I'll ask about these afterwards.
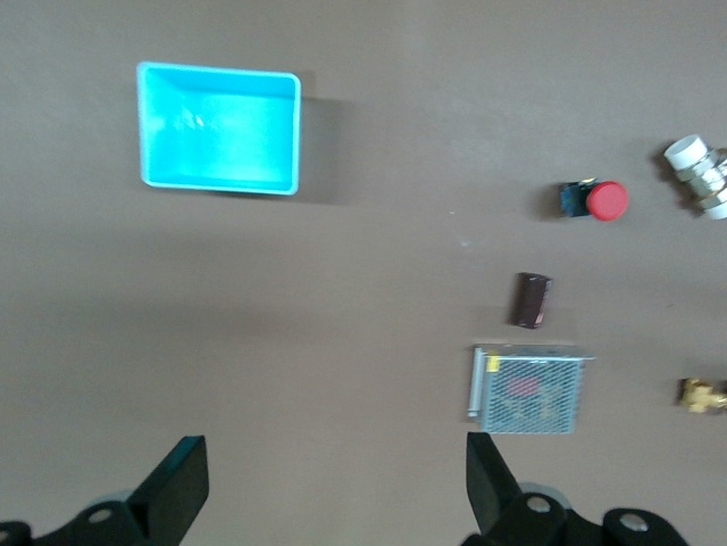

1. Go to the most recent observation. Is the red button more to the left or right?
right
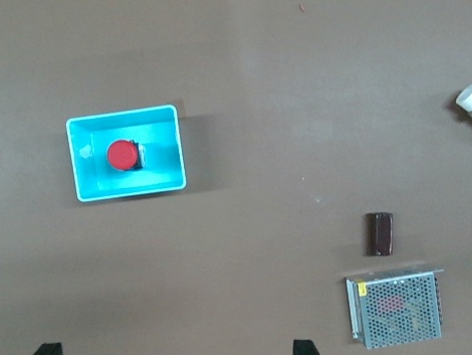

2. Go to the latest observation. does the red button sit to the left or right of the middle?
left
